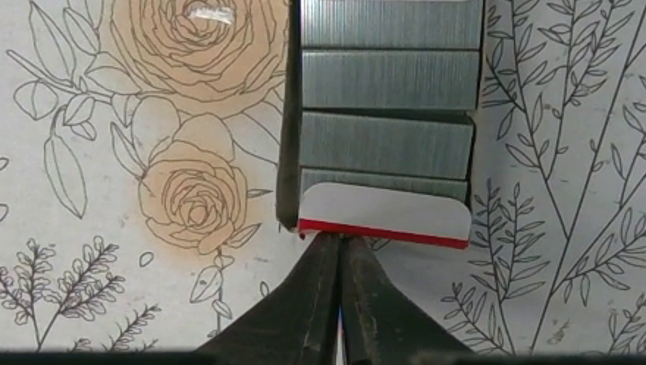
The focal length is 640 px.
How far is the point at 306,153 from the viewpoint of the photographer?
129 millimetres

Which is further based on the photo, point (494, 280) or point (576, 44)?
point (494, 280)

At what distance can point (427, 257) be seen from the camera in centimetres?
15.3

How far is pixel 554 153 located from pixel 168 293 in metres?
0.10

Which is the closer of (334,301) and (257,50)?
(334,301)

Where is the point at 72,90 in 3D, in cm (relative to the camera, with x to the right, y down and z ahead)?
(-5.6, -2.1, 14.3)

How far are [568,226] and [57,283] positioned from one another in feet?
0.41

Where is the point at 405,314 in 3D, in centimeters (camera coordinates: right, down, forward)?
(1.2, 2.0, 9.4)

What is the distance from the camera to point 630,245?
0.490 feet

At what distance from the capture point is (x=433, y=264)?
0.15 meters

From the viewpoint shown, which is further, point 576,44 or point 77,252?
point 77,252

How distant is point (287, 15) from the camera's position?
0.443ft

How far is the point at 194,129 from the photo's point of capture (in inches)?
5.70

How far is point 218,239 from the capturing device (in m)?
0.15

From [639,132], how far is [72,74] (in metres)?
0.13

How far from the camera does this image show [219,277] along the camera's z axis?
15.8cm

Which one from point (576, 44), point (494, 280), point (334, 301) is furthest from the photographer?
point (494, 280)

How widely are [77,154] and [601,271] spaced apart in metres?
0.13

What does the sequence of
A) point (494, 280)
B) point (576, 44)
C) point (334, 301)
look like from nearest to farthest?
point (334, 301), point (576, 44), point (494, 280)

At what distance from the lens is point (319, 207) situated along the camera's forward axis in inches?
5.19

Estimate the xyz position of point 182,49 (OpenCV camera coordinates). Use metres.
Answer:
(-0.030, -0.029, 0.139)

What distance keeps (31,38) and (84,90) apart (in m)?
0.01
